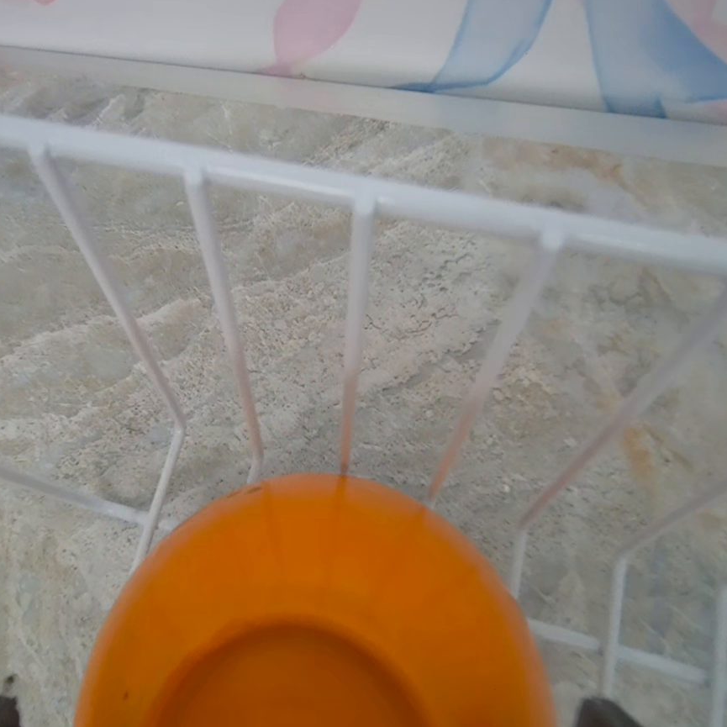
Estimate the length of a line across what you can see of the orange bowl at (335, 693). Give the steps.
Real span ≈ 9.2 cm
Endpoints: (81, 693), (550, 693)
Span in the image = 550 - 81 = 469 px
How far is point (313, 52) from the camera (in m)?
0.243
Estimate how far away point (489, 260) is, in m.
0.202
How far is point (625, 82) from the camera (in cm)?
22.3
